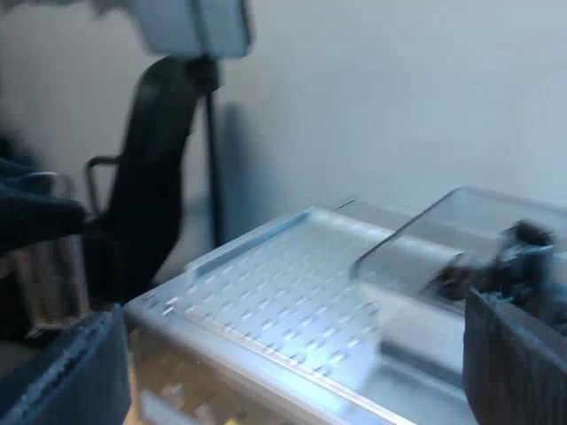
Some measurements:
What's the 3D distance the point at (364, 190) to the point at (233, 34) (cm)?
54.2 cm
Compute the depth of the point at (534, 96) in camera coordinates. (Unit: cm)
104.0 cm
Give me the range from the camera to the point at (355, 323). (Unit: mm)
356 mm
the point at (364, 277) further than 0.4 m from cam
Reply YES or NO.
NO
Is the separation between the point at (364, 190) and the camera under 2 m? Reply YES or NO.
YES
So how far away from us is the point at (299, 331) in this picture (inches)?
13.7 in
